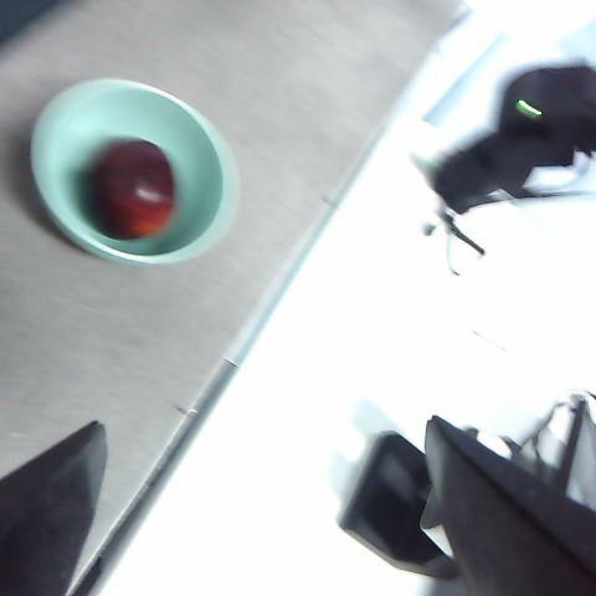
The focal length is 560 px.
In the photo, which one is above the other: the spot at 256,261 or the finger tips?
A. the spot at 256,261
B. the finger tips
A
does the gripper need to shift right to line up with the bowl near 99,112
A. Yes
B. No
B
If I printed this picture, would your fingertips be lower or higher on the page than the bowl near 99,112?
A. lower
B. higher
A
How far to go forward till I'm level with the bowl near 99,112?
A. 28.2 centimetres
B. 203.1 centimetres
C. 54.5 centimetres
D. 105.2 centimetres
A
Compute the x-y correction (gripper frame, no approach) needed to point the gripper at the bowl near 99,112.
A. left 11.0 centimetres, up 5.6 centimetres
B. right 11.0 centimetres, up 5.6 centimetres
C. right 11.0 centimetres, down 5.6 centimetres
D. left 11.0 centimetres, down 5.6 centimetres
A
